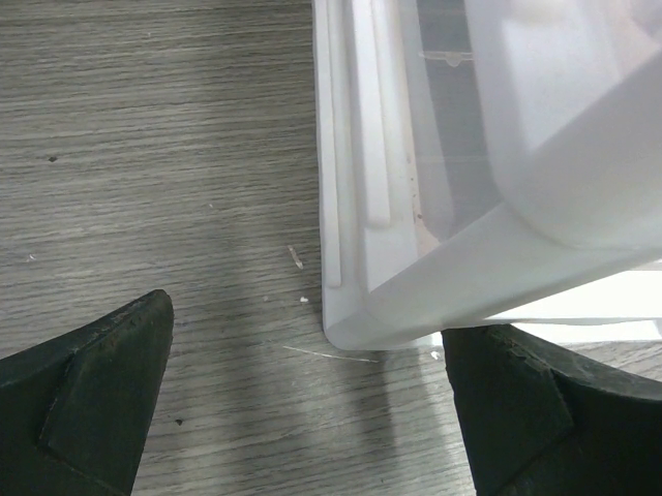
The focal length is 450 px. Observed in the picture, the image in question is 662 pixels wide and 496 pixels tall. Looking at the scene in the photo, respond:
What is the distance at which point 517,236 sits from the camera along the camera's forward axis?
7.1cm

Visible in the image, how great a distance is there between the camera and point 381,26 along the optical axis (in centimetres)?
13.5

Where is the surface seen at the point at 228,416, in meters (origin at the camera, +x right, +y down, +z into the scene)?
(-0.037, 0.060, 0.157)

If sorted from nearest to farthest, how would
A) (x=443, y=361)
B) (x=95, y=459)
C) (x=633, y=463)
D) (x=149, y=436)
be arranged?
(x=633, y=463) → (x=95, y=459) → (x=149, y=436) → (x=443, y=361)

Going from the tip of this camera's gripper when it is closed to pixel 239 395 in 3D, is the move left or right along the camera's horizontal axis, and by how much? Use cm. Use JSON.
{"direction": "left", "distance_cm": 2.4}

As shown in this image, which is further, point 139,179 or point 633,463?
point 139,179

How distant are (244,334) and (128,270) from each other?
0.05 m

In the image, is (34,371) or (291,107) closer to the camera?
(34,371)

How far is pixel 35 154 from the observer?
176 millimetres

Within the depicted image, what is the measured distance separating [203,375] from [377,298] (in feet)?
0.26

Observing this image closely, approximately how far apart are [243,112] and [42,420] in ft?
0.50

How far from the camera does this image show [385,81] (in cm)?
13.1

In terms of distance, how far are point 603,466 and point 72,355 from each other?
95 mm

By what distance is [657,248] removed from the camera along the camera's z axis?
0.06 m

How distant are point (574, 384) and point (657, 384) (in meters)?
0.01

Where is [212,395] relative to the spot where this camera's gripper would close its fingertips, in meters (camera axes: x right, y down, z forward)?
(-0.034, 0.034, 0.010)

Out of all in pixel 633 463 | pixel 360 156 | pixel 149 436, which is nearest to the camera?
pixel 633 463

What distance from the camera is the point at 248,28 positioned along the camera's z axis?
0.21 metres

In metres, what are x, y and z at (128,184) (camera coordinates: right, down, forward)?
(-0.082, -0.026, 0.178)

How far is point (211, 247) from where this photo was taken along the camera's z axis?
0.576 ft

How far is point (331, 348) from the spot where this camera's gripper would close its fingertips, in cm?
3.0

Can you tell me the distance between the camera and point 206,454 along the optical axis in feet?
0.50

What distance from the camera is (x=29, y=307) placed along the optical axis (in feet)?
0.52

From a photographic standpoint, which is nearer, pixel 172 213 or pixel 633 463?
pixel 633 463

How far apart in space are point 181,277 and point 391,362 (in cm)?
8.7

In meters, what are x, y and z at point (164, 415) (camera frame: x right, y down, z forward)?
(-0.059, 0.059, 0.154)

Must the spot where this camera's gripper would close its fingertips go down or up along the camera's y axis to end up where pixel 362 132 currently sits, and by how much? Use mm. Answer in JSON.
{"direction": "up", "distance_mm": 51}
